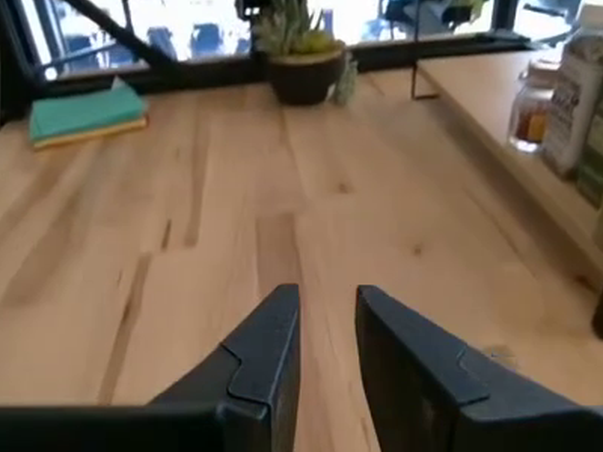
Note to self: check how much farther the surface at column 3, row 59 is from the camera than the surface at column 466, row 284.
31.8 cm

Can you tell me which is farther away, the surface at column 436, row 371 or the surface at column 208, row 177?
The surface at column 208, row 177

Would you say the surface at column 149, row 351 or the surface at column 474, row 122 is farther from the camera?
The surface at column 474, row 122

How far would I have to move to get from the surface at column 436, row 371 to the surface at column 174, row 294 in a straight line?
27.4 cm

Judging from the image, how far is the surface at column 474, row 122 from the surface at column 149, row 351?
32.2 cm

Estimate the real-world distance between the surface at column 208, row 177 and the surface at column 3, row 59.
39.7 cm

